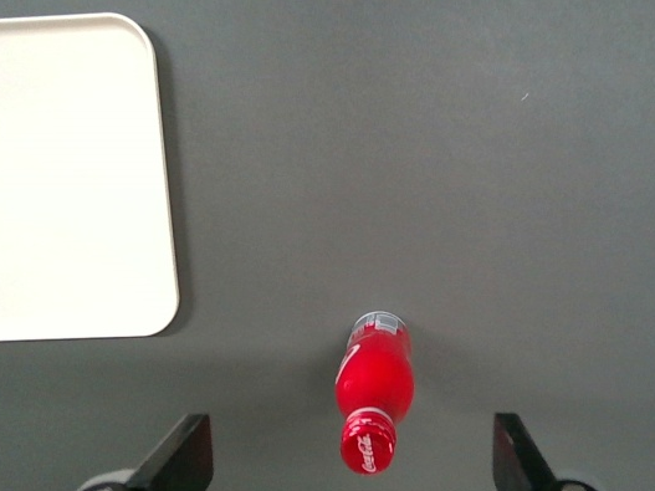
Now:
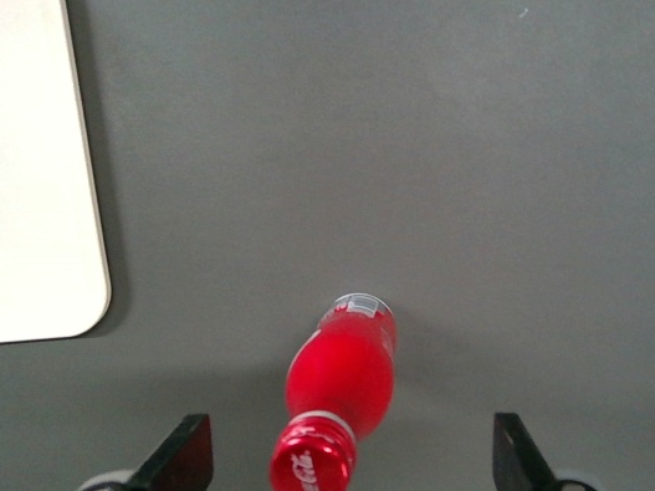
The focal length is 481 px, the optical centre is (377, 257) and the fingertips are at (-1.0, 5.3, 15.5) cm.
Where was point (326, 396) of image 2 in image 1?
[374, 397]
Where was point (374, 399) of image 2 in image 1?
[403, 400]
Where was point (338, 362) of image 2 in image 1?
[378, 372]
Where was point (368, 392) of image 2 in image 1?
[399, 394]
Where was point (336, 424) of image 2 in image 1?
[383, 417]
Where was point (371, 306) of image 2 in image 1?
[392, 324]
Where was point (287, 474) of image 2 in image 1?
[353, 449]
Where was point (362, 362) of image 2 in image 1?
[394, 371]
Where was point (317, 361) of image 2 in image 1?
[363, 370]
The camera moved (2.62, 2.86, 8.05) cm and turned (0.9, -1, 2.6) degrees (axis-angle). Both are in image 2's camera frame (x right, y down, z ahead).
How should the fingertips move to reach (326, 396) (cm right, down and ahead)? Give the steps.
Match in image 1: (374, 397)
Lens distortion: small
Corrected for the turn = (374, 397) rotated by (-0.9, 1, -2.6) degrees = (389, 405)
Shift in x = 389 - 326 = 63 px
Pixels from centre = 389 - 377 = 12 px
Depth = (focal length · move right - pixels from centre · move ahead) / shift = (481 · 2.62 - 12 · 8.05) / 63 = (1260.22 - 96.6) / 63 = 1163.62 / 63 = 18.5 cm
Right of the camera = (x - centre x) · depth / focal length = (326 - 377) · 18.5 / 481 = -2.0 cm
Down from the camera = (y - centre y) · depth / focal length = (396 - 257) · 18.5 / 481 = 5.3 cm
From the fingertips = (right, down, depth) - fingertips = (-2.0, 5.3, 18.5) - (-1.0, 5.3, 15.5) = (-1.0, 0.0, 3.0) cm
Between the fingers? no
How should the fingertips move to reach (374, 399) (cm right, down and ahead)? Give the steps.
Match in image 1: (403, 400)
Lens distortion: small
Corrected for the turn = (403, 400) rotated by (-0.9, 1, -2.6) degrees = (418, 407)
Shift in x = 418 - 374 = 44 px
Pixels from centre = 418 - 377 = 41 px
Depth = (focal length · move right - pixels from centre · move ahead) / shift = (481 · 2.62 - 41 · 8.05) / 44 = (1260.22 - 330.05) / 44 = 930.17 / 44 = 21.1 cm
Right of the camera = (x - centre x) · depth / focal length = (374 - 377) · 21.1 / 481 = -0.1 cm
Down from the camera = (y - centre y) · depth / focal length = (399 - 257) · 21.1 / 481 = 6.2 cm
From the fingertips = (right, down, depth) - fingertips = (-0.1, 6.2, 21.1) - (-1.0, 5.3, 15.5) = (0.9, 0.9, 5.6) cm
Between the fingers? no
